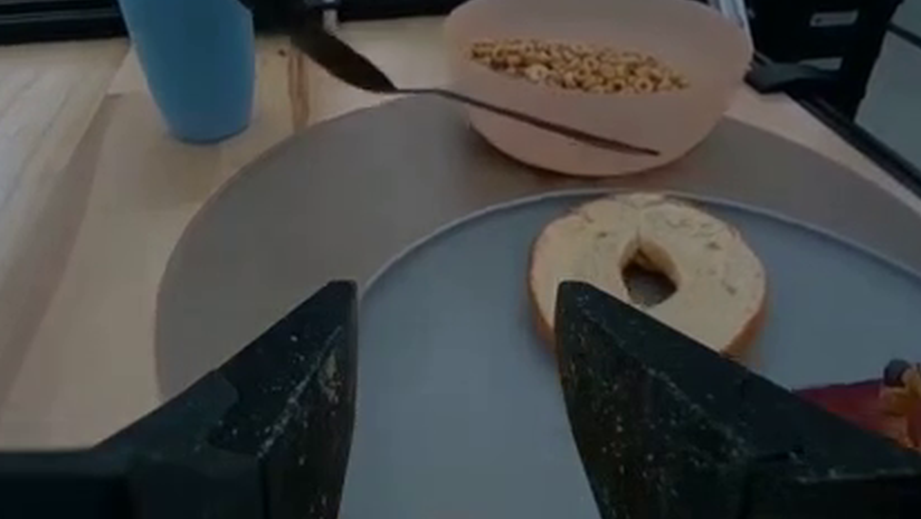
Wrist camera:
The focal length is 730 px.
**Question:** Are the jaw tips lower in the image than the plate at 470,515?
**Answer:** no

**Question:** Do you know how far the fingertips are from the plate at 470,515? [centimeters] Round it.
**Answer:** about 15 centimeters

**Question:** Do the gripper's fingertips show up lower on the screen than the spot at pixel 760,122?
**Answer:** yes

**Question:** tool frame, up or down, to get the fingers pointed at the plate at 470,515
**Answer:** down

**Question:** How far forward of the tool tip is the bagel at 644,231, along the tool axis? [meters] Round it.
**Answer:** about 0.20 meters

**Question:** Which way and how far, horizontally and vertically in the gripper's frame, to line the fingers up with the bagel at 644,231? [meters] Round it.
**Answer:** right by 0.10 meters; down by 0.07 meters

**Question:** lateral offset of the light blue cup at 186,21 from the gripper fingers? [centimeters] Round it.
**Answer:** left by 13 centimeters

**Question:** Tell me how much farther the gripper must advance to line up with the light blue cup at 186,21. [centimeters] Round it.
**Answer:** about 31 centimeters

